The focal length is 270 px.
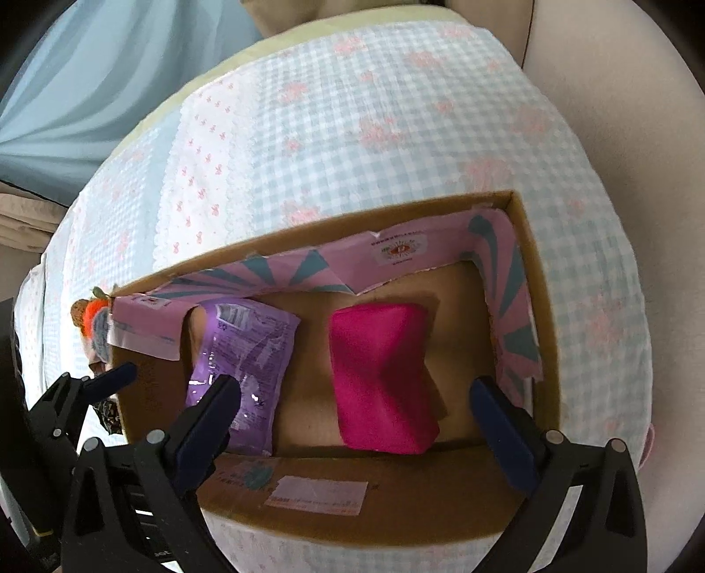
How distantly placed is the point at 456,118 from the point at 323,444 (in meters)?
0.33

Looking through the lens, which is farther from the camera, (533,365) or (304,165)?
(304,165)

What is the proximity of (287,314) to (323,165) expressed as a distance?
14.5cm

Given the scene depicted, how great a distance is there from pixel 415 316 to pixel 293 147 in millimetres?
218

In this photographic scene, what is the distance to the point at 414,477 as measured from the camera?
0.489 ft

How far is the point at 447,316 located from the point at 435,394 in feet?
0.19

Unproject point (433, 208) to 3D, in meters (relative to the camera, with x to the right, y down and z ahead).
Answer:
(0.037, -0.041, 0.110)

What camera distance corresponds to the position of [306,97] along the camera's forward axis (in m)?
0.26

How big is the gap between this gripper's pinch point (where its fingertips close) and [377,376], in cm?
2.8

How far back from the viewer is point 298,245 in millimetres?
132

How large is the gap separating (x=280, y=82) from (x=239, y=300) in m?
0.30

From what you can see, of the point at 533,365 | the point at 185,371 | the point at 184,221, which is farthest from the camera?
the point at 184,221

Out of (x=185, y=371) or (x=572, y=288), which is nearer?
(x=572, y=288)

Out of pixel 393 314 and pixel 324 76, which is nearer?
pixel 393 314

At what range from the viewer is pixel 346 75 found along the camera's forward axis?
0.802ft

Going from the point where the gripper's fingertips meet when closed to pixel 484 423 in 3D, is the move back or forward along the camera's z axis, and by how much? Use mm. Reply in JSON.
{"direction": "back", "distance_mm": 39}

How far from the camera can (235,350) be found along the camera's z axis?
22.5 cm

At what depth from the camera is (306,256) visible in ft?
0.46

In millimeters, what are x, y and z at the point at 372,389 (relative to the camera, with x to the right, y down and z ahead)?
(12, 52, 153)

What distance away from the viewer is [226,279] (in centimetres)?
17.2

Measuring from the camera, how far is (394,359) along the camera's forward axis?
0.500ft

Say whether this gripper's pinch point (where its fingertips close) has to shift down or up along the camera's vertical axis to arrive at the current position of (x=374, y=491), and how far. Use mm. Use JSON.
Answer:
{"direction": "down", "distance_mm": 85}

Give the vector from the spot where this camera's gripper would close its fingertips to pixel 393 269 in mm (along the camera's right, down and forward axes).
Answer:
(26, -57, 44)

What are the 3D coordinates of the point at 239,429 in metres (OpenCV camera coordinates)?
(-0.102, 0.117, 0.212)

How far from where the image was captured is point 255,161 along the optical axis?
0.855ft

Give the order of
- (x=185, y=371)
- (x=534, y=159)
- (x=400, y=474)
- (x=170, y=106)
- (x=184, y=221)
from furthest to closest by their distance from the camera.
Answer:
1. (x=170, y=106)
2. (x=184, y=221)
3. (x=185, y=371)
4. (x=534, y=159)
5. (x=400, y=474)

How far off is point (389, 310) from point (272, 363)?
11.6 cm
